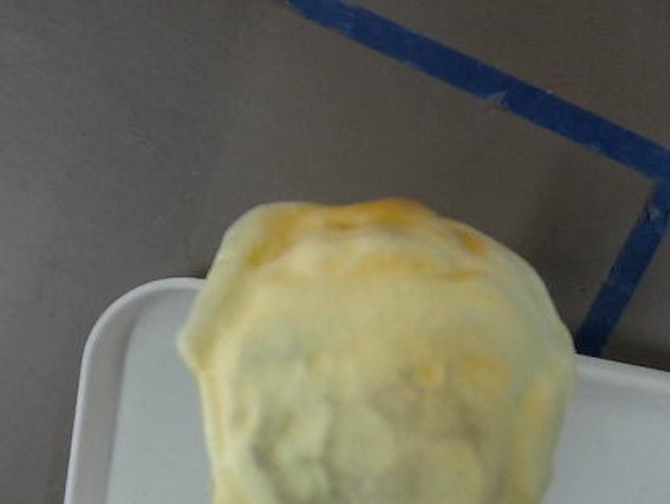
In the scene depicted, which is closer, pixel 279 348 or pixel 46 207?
pixel 279 348

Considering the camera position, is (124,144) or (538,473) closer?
(538,473)

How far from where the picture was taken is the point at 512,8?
9.22 inches

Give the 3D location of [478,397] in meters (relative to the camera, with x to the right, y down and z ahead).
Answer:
(0.026, 0.027, 0.138)

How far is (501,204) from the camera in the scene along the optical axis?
241 millimetres

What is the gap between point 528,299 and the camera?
152 mm

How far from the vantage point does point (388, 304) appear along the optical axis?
0.461ft

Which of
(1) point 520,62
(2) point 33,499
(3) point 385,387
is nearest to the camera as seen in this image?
(3) point 385,387

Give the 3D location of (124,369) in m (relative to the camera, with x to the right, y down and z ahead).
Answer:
(-0.070, 0.039, 0.248)

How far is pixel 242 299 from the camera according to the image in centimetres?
14.8

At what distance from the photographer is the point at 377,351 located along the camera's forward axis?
0.138 meters

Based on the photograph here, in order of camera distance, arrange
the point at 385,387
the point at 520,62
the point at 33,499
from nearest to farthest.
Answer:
the point at 385,387 → the point at 520,62 → the point at 33,499

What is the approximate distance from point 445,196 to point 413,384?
4.51 inches

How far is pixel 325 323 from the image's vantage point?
5.54 inches

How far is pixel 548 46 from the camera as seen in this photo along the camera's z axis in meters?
0.235

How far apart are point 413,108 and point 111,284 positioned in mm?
113

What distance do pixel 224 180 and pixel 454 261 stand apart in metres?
0.115

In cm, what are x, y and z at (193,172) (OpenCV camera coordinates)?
(-4.5, -2.5, 24.3)

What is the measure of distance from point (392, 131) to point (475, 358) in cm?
11.5

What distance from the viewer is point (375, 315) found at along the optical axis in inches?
5.51

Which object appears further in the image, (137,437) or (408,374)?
(137,437)

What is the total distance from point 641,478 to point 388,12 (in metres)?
0.167

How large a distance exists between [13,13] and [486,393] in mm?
192
